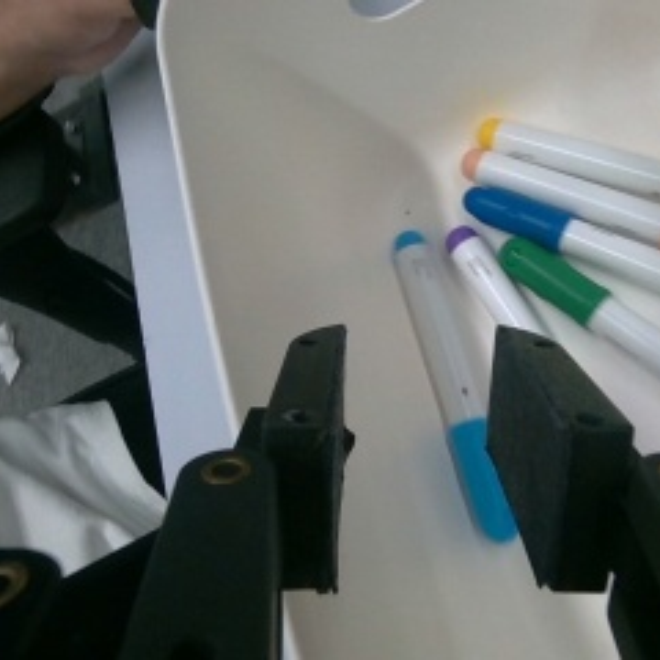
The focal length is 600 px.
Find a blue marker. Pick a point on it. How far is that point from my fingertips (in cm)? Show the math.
Where the fingertips would meet: pixel (406, 365), depth ~ 11.2 cm
Blue marker: pixel (413, 259), depth ~ 25.4 cm
Forward = object depth - fingertip depth = 25.4 - 11.2 = 14.2 cm
Right of the fingertips ~ 1.4 cm
Down from the fingertips ~ -3.6 cm
Straight-line distance = sqrt(forward**2 + right**2 + down**2) = sqrt(14.2**2 + 1.4**2 + (-3.6)**2) = 14.7 cm
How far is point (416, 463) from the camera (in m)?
0.211
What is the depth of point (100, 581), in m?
0.062
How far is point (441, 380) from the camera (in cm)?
23.5
